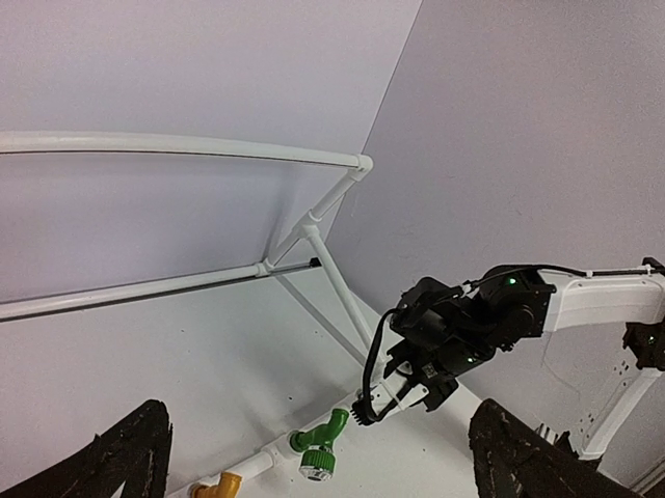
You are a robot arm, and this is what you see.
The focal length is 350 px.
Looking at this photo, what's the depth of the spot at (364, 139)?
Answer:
The spot at (364, 139) sits 34.8in from the camera.
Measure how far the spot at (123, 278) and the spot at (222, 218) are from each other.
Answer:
As the crow flies, the spot at (123, 278) to the spot at (222, 218) is 9.5in.
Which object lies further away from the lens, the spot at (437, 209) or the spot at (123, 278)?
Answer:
Of the spot at (437, 209) and the spot at (123, 278), the one sitting further away is the spot at (437, 209).
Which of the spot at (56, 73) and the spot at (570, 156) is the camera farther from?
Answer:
Measured from the camera, the farther of the spot at (56, 73) and the spot at (570, 156) is the spot at (570, 156).
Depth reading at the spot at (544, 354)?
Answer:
From the viewpoint of this photo, the spot at (544, 354) is 24.5in away.
